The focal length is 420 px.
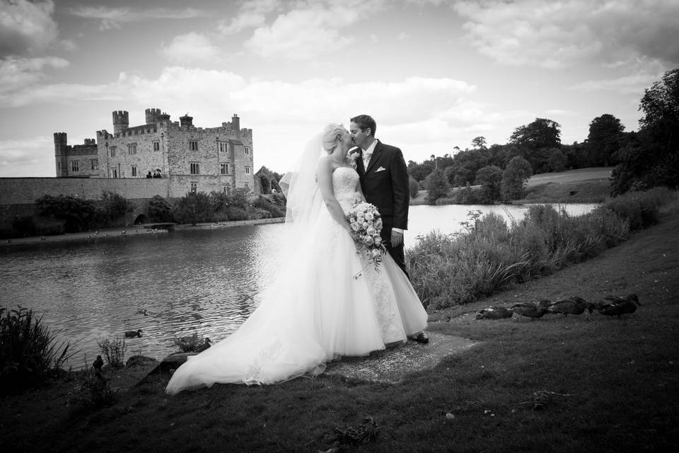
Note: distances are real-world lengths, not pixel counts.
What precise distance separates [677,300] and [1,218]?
46.7 meters

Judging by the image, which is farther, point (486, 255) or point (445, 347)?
point (486, 255)

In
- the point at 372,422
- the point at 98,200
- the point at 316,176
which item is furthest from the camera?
the point at 98,200

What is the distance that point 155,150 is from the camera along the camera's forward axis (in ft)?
189

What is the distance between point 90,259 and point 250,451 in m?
25.8

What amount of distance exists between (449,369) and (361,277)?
1.56 meters

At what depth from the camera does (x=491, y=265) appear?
10992 millimetres

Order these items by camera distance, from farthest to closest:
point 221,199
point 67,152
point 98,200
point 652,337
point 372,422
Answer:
point 67,152
point 221,199
point 98,200
point 652,337
point 372,422

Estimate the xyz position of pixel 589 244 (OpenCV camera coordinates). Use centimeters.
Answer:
(857, 62, 1431)

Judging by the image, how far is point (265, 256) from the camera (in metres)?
24.1

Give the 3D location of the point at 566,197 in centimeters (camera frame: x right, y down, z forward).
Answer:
(2758, -357, 5078)

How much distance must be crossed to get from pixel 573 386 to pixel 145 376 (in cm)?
512

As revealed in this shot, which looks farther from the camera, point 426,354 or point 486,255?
point 486,255

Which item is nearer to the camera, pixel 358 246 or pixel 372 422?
pixel 372 422

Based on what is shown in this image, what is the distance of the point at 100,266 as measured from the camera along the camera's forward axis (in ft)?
73.3

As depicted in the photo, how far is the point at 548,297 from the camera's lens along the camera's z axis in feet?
30.5

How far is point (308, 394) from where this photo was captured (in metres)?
4.33

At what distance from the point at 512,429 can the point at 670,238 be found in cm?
1339

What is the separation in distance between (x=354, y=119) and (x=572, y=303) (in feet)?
13.9

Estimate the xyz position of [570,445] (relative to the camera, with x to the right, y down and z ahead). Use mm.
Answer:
(1570, 1488, 2838)

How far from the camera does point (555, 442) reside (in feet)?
9.68

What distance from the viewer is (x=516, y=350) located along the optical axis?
4.99m

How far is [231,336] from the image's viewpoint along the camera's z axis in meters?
5.43
